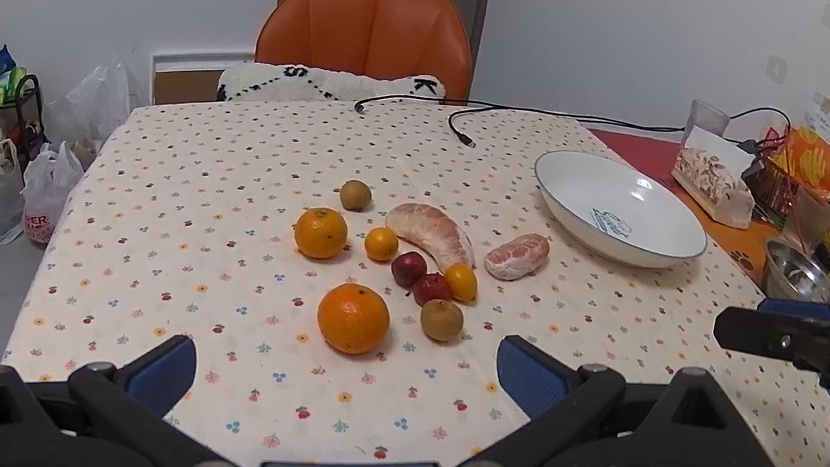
1. To grasp the brown fruit at pixel 440,318, what opening width is needed?
A. 1.1 inches
B. 2.3 inches
C. 4.8 inches
D. 10.1 inches
A.
2. what is distance of the plate at pixel 611,207 to the camera
A. 18.2 inches
B. 25.6 inches
C. 36.0 inches
D. 50.8 inches
A.
